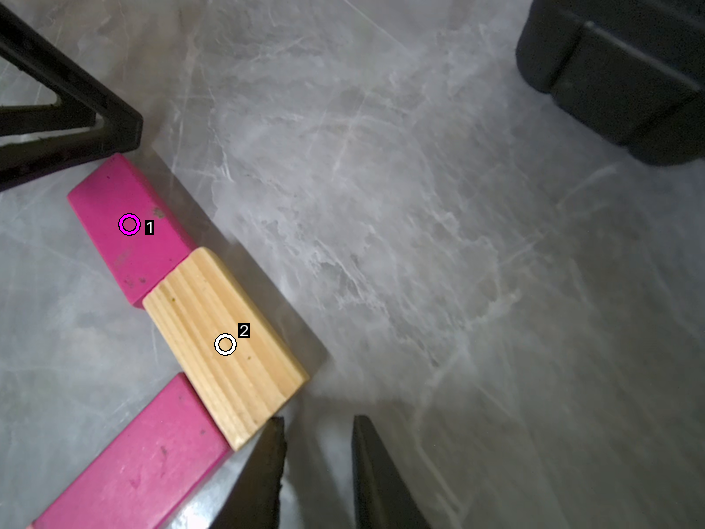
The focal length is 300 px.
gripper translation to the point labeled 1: Left: 7.4 cm; up: 4.8 cm; forward: 4.8 cm.
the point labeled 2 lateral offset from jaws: Left: 3.1 cm.
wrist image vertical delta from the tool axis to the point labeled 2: Up: 2.1 cm.
